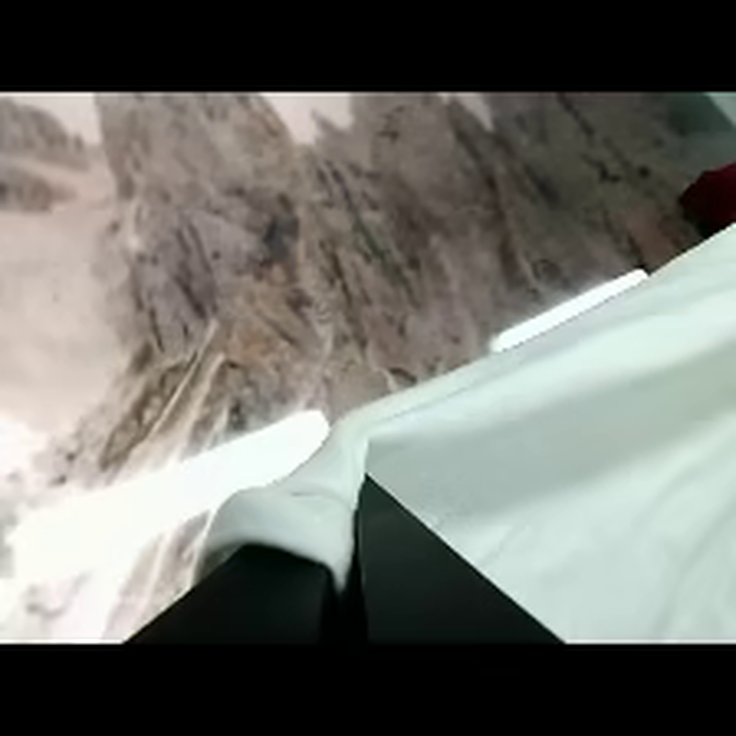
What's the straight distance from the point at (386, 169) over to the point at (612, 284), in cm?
Straight line: 25.3 cm.
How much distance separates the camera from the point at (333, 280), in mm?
The point at (333, 280) sits about 634 mm away.
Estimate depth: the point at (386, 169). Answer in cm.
It's roughly 71.8 cm from the lens.
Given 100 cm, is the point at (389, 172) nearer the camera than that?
yes
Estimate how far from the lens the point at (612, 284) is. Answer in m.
The camera is 0.775 m from the point at (612, 284).
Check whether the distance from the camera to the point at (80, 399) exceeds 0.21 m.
yes
